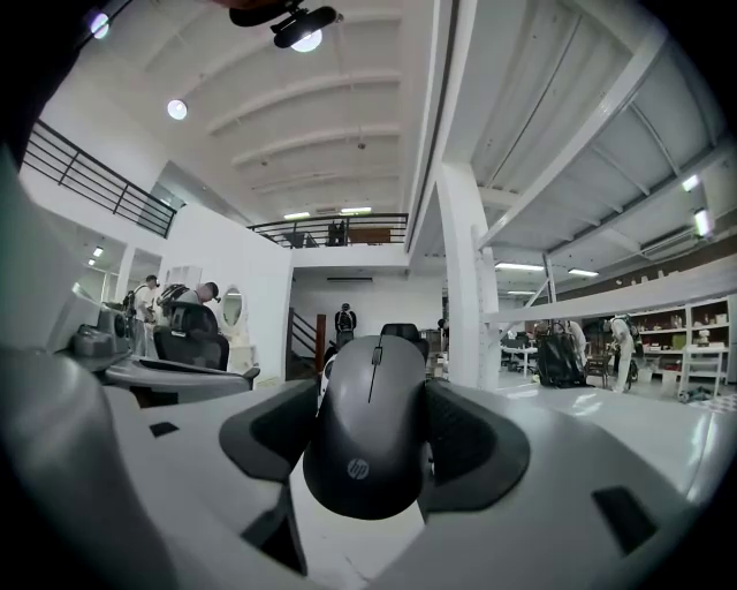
The point at (405, 281) — depth?
(A) 853 cm
(B) 441 cm
Answer: (B) 441 cm
Estimate the distance between the camera and the point at (511, 368).
(A) 405 cm
(B) 706 cm
Answer: (A) 405 cm
How far away from the viewer does the point at (310, 229) sit?
(A) 416 cm
(B) 149 cm
(C) 249 cm
(D) 89 cm
Answer: (A) 416 cm
